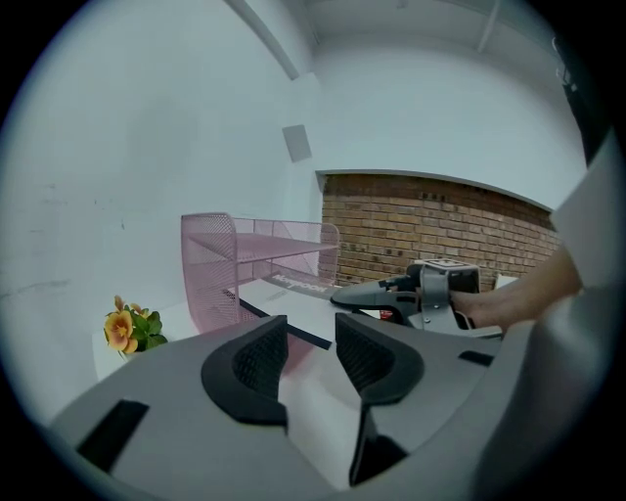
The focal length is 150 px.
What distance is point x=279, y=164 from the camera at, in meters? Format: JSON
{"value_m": 0.760}

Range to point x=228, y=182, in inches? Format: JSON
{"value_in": 19.2}

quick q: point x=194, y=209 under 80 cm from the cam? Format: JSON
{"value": true}

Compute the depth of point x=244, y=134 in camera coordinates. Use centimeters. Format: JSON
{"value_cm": 49.7}

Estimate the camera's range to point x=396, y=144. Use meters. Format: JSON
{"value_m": 0.682}

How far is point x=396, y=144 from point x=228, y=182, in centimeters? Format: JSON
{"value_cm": 90.4}

